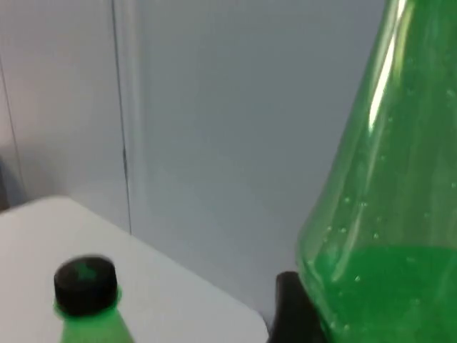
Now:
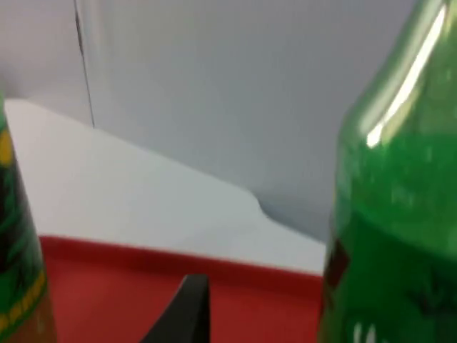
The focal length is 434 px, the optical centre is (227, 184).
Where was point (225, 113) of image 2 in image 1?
[240, 254]
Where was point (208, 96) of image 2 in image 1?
[227, 240]
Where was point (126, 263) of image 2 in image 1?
out of view
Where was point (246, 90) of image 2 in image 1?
[256, 244]
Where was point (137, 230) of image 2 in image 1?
out of view
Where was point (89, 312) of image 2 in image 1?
out of view
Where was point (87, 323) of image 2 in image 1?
out of view
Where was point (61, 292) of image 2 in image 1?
out of view
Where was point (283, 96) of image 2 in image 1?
[283, 255]
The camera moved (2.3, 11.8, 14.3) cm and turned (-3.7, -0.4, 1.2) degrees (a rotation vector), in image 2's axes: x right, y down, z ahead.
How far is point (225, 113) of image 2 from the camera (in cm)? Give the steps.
In image 1: (240, 254)
Lens distortion: small
Without the rotation = (240, 254) rotated by (3.7, 0.4, -1.2) degrees = (244, 225)
Disparity in y = 225 - 113 = 112 px
Pixels from centre = 225 - 184 = 41 px
Depth = (focal length * move down - pixels from centre * move ahead) / disparity = (434 * 11.8 - 41 * 14.3) / 112 = (5121.2 - 586.3) / 112 = 4534.9 / 112 = 40.5 cm
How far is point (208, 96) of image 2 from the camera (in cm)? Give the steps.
In image 1: (227, 240)
Lens distortion: small
Without the rotation = (227, 240) rotated by (3.7, 0.4, -1.2) degrees = (231, 212)
Disparity in y = 212 - 96 = 116 px
Pixels from centre = 212 - 184 = 28 px
Depth = (focal length * move down - pixels from centre * move ahead) / disparity = (434 * 11.8 - 28 * 14.3) / 116 = (5121.2 - 400.4) / 116 = 4720.8 / 116 = 40.7 cm
